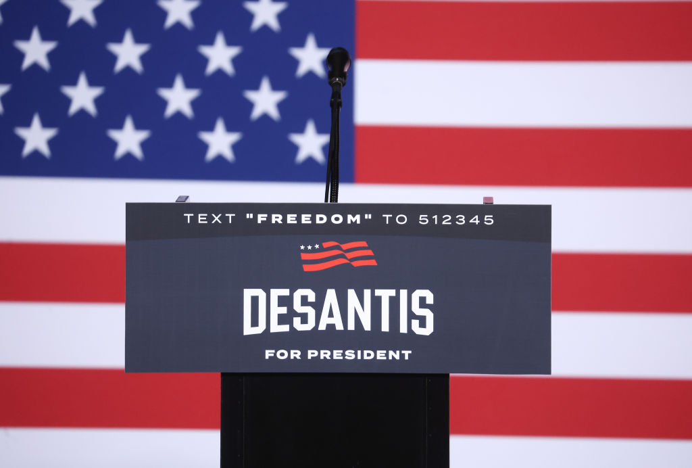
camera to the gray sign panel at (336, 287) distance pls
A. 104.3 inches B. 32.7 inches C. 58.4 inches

C. 58.4 inches

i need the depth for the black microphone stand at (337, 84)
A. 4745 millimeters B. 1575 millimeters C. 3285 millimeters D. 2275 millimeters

B. 1575 millimeters

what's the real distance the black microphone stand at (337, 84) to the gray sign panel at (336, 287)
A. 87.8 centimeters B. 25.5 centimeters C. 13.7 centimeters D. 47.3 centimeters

D. 47.3 centimeters

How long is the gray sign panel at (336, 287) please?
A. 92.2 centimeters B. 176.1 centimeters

A. 92.2 centimeters

